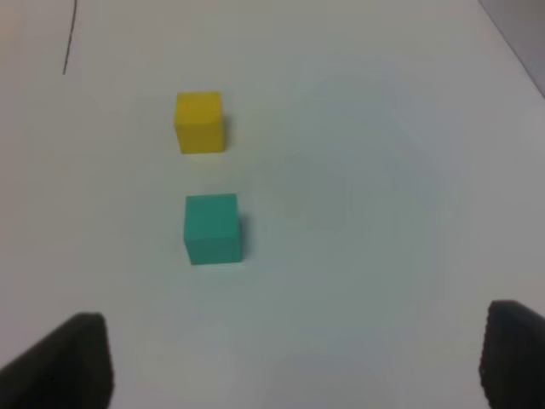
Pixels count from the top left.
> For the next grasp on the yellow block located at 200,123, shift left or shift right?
Going by the photo, left.
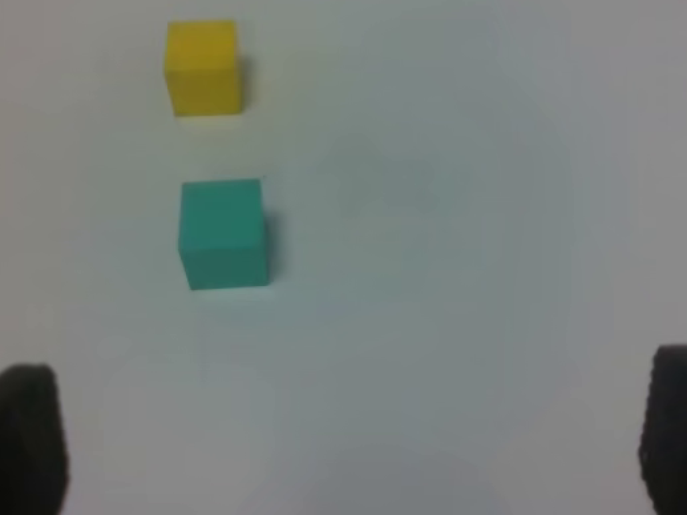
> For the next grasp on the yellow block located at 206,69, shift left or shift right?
Going by the photo, left.
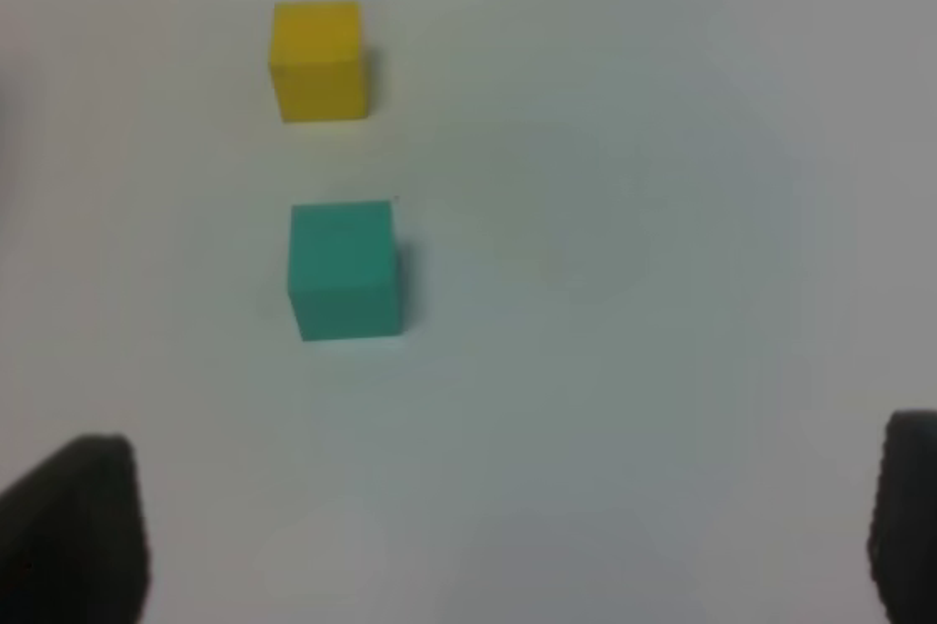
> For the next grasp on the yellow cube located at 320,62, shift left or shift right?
Going by the photo, left.
